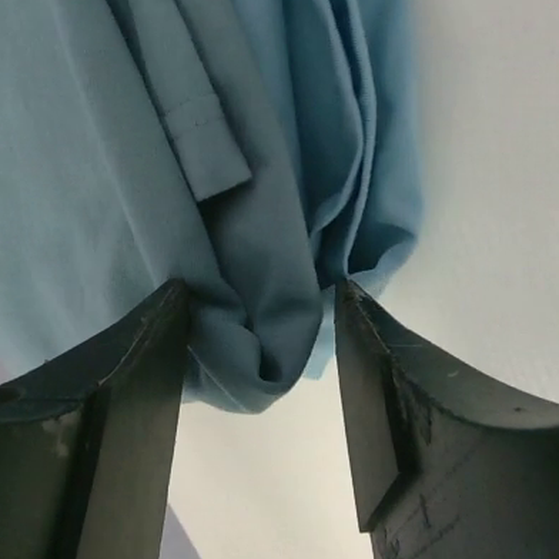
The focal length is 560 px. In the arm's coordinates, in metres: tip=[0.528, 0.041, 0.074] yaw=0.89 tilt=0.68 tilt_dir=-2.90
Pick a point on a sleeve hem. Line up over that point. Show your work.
Sleeve hem: at (207, 151)
Where the gripper would land: (258, 293)
Gap right in the image ≈ -0.012 m
Gap up in the image ≈ 0.039 m
Image right, in the arm's axes = (cos(yaw), sin(yaw)) = (cos(0.89), sin(0.89)) = (0.629, 0.777)
Image up, in the arm's axes = (-sin(yaw), cos(yaw)) = (-0.777, 0.629)
Move = gap right · image right + gap up · image up = -0.012 · (0.629, 0.777) + 0.039 · (-0.777, 0.629) = (-0.038, 0.015) m
Target = tip + move = (0.528, 0.041) + (-0.038, 0.015) = (0.490, 0.056) m
Length of the move = √((-0.038)² + 0.015²) = 0.041 m
Already lined up (within 0.02 m)? 0.041 ≥ 0.02, so no
